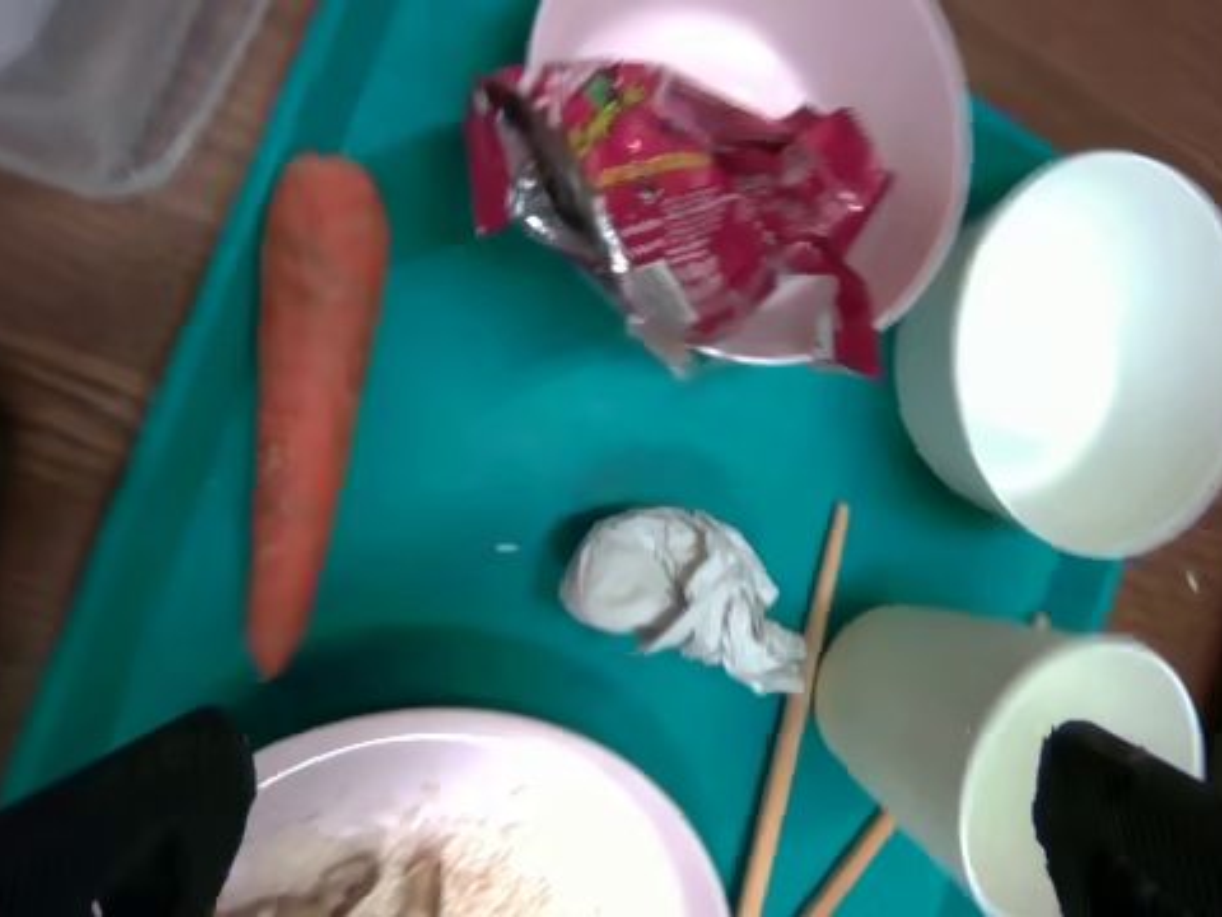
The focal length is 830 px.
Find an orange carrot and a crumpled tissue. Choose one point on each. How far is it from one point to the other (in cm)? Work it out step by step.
Orange carrot: at (314, 406), depth: about 19.8 cm
Crumpled tissue: at (683, 584), depth: about 22.3 cm
Gap across the image: about 10.1 cm
Depth gap = 22.3 - 19.8 = 2.5 cm
Straight-line distance = sqrt(gap across the image^2 + depth gap^2) = sqrt(10.1^2 + 2.5^2) = 10.4 cm
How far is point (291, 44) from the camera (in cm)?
21.4
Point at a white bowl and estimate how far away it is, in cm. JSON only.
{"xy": [912, 103], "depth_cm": 21.5}
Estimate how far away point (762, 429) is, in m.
0.26
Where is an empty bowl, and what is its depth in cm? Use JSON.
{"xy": [1093, 345], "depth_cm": 28.7}
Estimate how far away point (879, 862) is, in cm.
28.2
